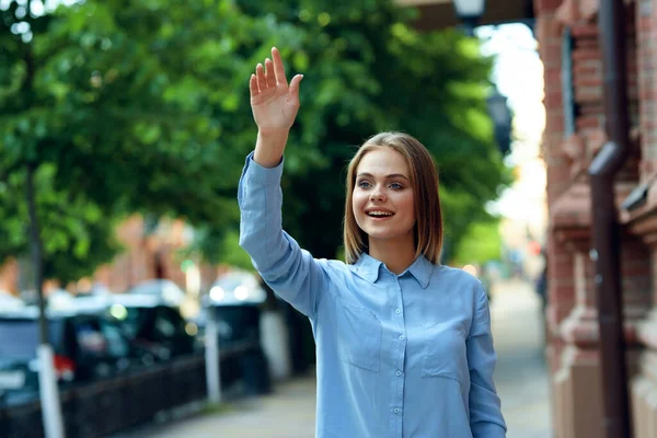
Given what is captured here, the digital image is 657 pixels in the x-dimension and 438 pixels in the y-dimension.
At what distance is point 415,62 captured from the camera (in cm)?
1941

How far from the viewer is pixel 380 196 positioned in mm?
2914

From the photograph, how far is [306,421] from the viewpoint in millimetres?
14273

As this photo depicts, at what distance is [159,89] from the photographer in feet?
34.0

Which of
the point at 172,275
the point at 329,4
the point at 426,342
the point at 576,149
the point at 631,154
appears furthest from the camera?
the point at 172,275

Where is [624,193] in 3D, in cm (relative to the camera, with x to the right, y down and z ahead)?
(192, -17, 732)

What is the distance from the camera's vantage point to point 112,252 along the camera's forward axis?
33.7 m

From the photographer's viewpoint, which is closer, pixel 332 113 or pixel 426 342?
pixel 426 342

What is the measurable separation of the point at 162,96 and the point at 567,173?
3.83 metres

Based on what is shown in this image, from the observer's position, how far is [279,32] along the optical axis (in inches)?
444

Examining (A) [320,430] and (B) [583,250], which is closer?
(A) [320,430]

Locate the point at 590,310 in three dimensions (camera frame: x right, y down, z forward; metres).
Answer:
(1.88, 0.66, 8.12)

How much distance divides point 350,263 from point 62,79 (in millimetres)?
7261

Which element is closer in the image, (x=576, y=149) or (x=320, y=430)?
(x=320, y=430)

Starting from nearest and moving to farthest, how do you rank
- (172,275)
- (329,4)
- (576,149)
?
(576,149)
(329,4)
(172,275)

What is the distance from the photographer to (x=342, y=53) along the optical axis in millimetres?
17406

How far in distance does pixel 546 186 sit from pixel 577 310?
1.46 m

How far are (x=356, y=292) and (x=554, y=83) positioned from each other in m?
7.19

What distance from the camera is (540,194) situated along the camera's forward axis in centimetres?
4269

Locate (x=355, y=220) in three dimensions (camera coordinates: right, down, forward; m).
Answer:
(0.07, 0.00, 3.10)

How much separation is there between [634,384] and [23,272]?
31.9 metres

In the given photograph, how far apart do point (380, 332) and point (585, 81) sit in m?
6.02

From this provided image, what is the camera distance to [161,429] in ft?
45.8
